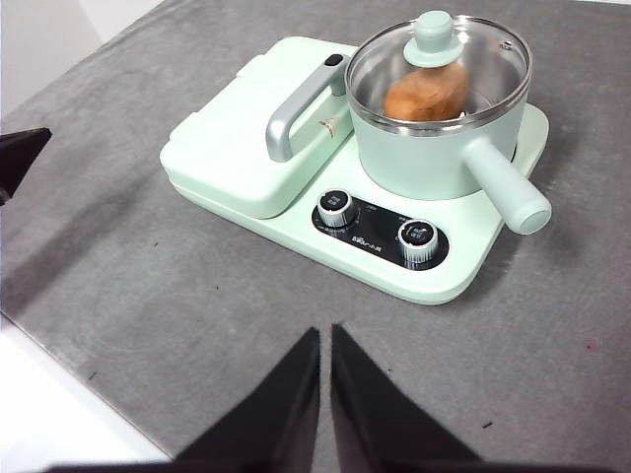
Depth reading at the potato?
Answer: 0.382 meters
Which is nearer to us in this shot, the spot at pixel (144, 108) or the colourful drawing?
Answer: I don't see a colourful drawing.
